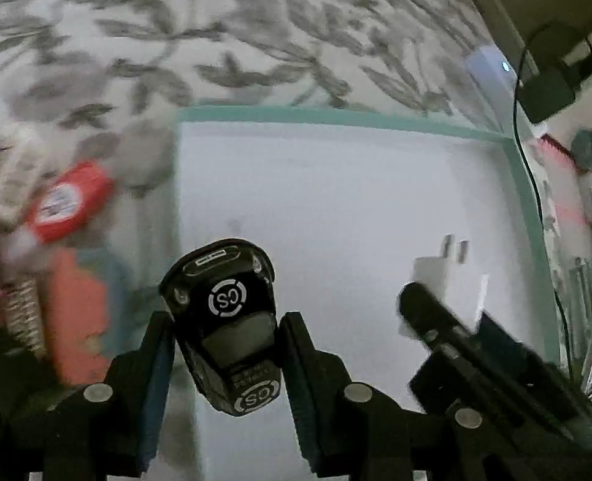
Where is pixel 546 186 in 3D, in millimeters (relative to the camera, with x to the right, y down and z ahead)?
(292, -57, 360)

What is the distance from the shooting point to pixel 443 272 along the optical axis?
0.17 metres

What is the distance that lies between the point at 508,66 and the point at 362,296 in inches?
12.73

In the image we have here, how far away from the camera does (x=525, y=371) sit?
0.15 m

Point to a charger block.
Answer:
(549, 88)

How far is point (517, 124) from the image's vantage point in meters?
0.34

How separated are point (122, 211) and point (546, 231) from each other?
1.283ft

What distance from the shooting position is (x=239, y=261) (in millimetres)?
103

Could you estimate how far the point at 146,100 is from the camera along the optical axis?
219 millimetres

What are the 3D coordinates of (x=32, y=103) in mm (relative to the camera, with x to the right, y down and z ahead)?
(-168, -90, 190)

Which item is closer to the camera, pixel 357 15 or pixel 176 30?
pixel 176 30

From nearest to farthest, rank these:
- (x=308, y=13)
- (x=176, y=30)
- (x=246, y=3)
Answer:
(x=176, y=30)
(x=246, y=3)
(x=308, y=13)

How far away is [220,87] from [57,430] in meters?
0.23

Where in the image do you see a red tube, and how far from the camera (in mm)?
(65,204), 169 mm

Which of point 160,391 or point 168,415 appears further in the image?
point 168,415

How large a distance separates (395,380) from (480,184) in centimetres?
18.4

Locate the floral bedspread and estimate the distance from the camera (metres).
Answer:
[40, 19], 0.203 metres

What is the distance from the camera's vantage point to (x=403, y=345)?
9.29 inches

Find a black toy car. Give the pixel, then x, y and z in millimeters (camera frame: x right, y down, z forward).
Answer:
(227,320), at (-19, 23, 105)

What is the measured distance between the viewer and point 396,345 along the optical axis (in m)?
0.23

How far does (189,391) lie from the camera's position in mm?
187
